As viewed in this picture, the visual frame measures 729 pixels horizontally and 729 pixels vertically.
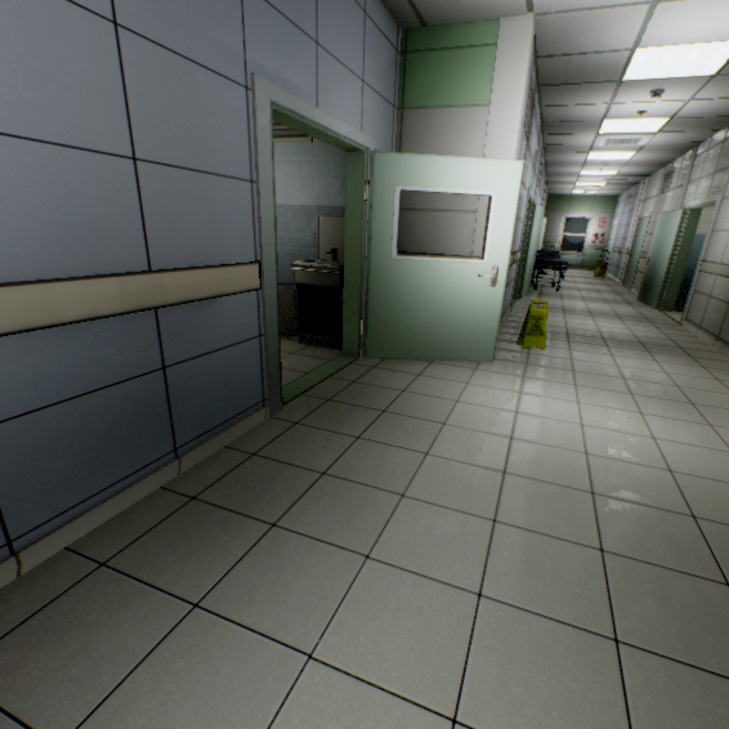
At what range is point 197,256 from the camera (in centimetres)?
232

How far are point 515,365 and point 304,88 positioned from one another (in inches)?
131

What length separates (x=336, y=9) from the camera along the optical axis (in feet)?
10.5

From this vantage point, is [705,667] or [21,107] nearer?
[705,667]

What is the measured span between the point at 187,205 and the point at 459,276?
9.33 ft

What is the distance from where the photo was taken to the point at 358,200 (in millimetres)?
4131

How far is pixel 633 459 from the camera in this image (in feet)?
8.87

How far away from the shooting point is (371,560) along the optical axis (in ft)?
5.90

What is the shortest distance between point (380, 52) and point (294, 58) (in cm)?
158

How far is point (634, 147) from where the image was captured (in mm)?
8805

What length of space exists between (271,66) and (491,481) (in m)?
2.87

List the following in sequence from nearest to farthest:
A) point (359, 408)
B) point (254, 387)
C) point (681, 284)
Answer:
point (254, 387) < point (359, 408) < point (681, 284)

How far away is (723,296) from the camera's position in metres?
5.82

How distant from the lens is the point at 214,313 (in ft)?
8.19

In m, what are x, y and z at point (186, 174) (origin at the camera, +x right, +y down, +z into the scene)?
(-0.90, -0.96, 2.18)

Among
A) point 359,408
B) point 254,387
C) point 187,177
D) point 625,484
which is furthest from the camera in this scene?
point 359,408

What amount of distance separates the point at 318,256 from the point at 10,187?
3929mm

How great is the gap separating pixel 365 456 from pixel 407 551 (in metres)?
0.85

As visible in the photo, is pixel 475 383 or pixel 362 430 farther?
pixel 475 383

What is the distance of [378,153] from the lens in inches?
155

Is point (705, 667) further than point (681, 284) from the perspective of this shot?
No

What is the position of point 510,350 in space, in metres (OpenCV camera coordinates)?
(1.88, -0.17, 5.20)

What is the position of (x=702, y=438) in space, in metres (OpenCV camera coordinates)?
(2.59, 0.57, 3.03)
